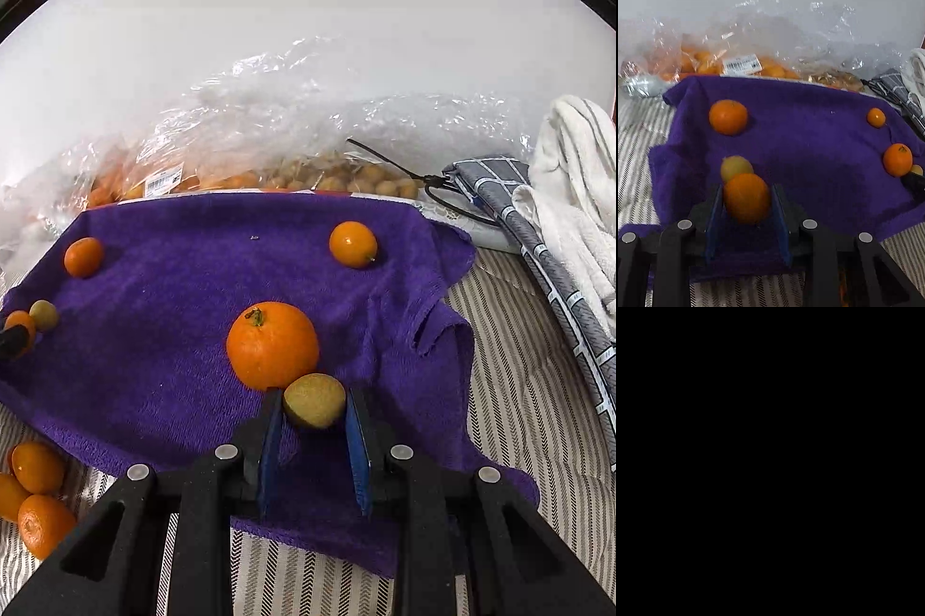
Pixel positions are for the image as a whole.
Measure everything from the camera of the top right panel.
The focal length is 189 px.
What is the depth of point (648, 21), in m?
0.229
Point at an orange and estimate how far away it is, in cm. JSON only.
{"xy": [747, 197], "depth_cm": 11.1}
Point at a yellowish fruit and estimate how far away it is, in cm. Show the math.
Position in the image: (734, 167)
Edge pixels: (720, 171), (749, 162)
Apparent size = √((749 - 720)² + (171 - 162)²) = 30 px
True size ≈ 2.3 cm
Depth = focal length × true size / apparent size = 189 × 2.3 / 30 = 14.5 cm
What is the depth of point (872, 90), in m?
0.336
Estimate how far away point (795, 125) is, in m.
0.225
